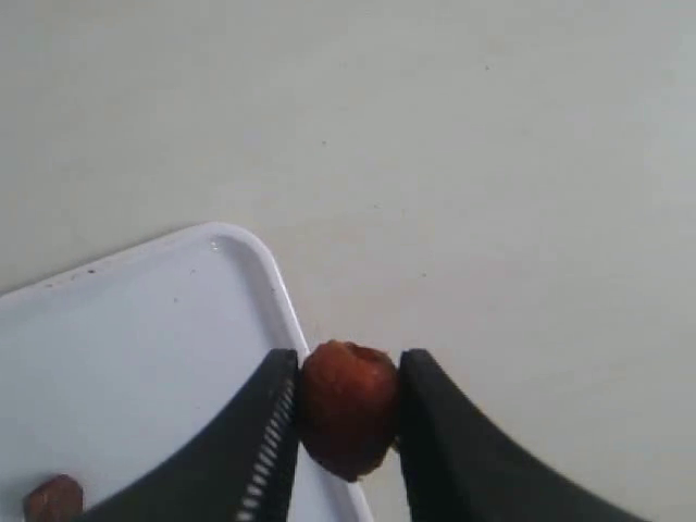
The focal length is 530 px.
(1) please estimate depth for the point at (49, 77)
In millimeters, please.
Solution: ~269 mm
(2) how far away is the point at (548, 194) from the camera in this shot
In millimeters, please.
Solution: ~273 mm
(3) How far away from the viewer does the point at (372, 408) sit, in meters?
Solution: ~0.104 m
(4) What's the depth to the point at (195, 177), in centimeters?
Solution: ~27.1 cm
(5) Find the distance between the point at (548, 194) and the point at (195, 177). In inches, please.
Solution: ~7.0 in
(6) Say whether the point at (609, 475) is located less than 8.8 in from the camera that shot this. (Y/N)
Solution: N
